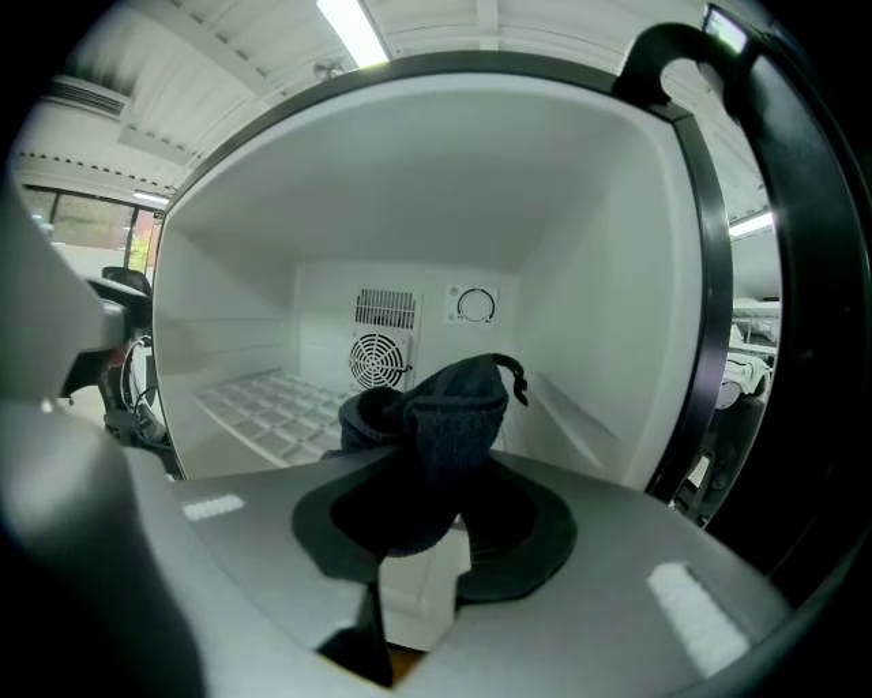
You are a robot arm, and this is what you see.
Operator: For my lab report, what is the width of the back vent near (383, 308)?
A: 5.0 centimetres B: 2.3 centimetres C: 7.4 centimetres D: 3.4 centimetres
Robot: A
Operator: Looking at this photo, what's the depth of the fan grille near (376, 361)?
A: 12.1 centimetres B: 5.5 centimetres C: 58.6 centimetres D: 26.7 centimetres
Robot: D
